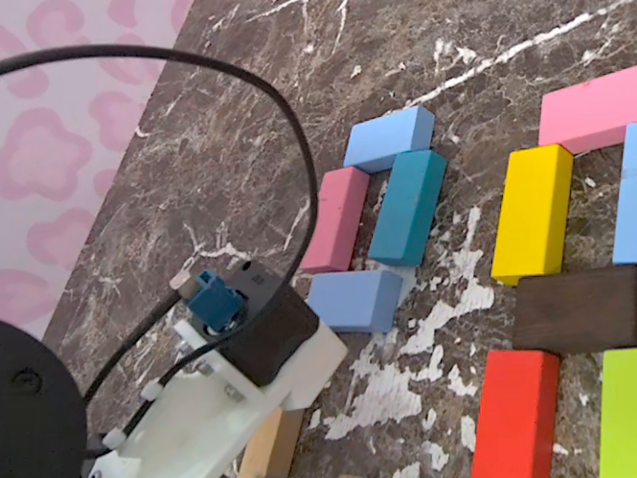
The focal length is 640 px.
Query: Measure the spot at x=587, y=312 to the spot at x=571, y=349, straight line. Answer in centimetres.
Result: 1.6 cm
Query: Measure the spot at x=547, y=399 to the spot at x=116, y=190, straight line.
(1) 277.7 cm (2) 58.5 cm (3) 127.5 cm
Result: (2) 58.5 cm
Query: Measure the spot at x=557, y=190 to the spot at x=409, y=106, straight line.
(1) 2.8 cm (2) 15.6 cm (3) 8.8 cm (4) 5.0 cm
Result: (2) 15.6 cm
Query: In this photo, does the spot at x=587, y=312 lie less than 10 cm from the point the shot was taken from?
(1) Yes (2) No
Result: (2) No
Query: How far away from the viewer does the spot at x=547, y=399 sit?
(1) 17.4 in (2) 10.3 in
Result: (2) 10.3 in
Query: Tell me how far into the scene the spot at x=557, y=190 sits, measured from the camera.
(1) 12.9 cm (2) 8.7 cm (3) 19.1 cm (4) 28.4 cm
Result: (4) 28.4 cm
